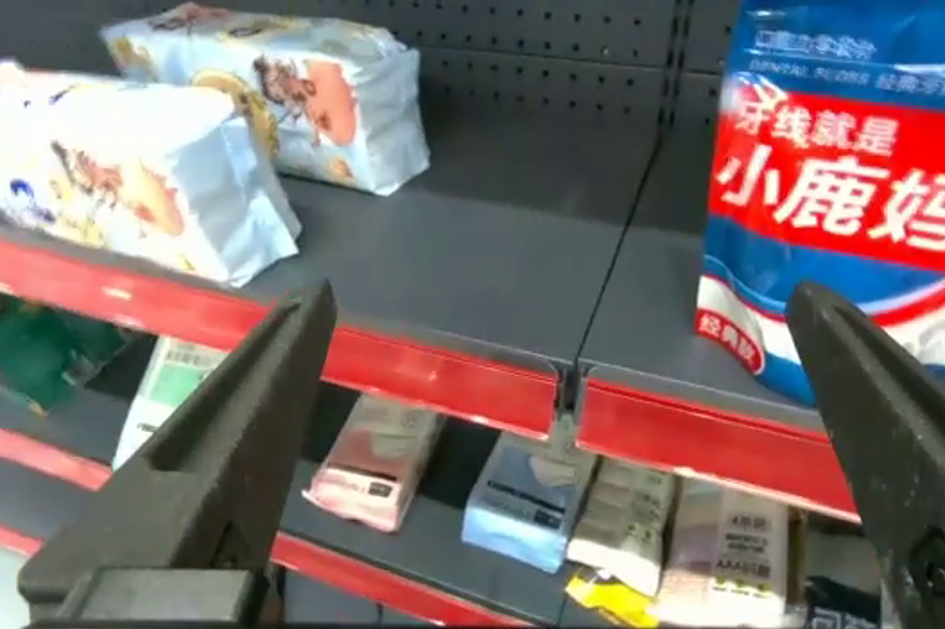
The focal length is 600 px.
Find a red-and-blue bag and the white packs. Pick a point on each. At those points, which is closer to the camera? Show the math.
Red-and-blue bag: pixel (890, 187), depth ≈ 24.4 cm
White packs: pixel (112, 169), depth ≈ 33.0 cm
Depths: 24.4 < 33.0
Closer: red-and-blue bag
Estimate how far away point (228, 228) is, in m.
0.360
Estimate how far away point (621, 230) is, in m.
0.413
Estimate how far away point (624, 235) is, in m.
0.410
